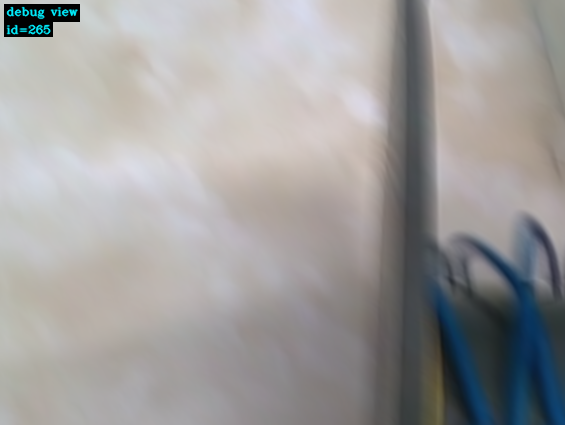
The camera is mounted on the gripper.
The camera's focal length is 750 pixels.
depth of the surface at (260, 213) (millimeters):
282
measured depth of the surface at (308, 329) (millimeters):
268
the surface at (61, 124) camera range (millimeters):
292
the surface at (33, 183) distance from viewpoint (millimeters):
285
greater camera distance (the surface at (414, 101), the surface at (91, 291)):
surface at (91, 291)
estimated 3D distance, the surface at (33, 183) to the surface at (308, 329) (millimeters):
112
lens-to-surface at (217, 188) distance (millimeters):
285
